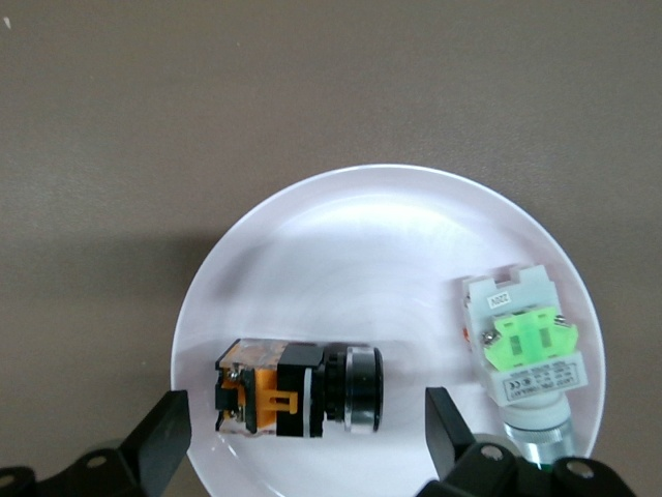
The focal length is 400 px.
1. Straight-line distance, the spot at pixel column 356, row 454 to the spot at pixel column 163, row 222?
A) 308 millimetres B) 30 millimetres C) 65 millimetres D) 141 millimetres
D
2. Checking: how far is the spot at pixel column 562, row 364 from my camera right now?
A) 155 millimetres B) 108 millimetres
A
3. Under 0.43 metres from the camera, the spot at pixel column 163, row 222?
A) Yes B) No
A
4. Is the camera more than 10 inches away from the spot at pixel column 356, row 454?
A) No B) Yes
A
